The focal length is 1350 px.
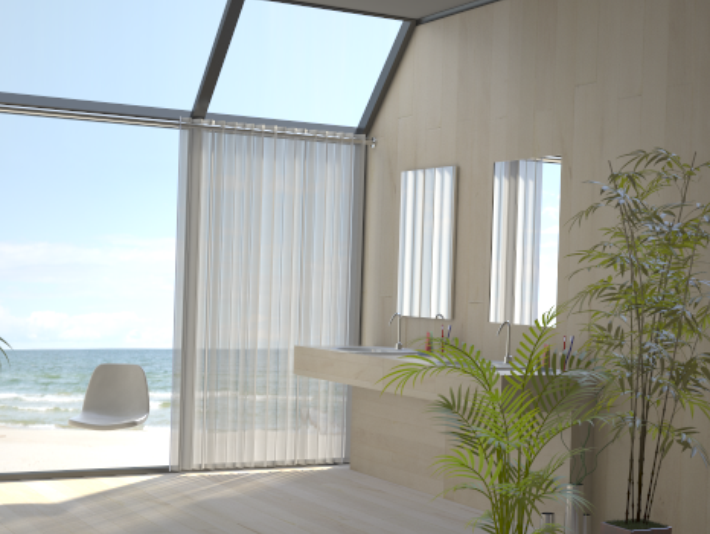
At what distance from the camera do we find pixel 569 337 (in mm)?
6579

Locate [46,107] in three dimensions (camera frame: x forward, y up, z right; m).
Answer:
(7.86, 0.89, -1.71)

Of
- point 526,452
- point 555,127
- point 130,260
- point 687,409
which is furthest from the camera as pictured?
point 130,260

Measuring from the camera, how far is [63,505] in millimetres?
7007

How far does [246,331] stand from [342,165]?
1198 mm

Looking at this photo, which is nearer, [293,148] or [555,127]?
[555,127]

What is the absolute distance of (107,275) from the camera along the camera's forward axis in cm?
1816

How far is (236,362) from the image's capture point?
8.22 meters

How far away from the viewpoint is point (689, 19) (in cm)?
583

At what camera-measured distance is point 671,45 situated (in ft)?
19.5

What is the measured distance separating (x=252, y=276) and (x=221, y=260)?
0.22 m

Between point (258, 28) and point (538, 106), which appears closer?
point (538, 106)

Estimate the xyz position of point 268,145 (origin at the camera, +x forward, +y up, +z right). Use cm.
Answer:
(833, 73, -51)

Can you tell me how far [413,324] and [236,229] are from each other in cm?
121

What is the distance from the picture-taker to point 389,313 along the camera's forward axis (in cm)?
835

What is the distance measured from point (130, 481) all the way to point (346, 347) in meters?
1.44

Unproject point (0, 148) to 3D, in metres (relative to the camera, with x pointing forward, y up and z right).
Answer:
(17.81, 1.49, -4.45)

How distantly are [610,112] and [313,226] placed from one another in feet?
8.51

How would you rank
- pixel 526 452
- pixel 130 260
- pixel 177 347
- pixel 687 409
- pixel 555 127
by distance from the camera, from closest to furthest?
pixel 526 452 → pixel 687 409 → pixel 555 127 → pixel 177 347 → pixel 130 260

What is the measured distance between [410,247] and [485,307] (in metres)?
0.91

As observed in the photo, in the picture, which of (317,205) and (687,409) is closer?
(687,409)

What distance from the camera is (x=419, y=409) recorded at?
767 centimetres

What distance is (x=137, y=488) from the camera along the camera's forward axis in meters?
7.58
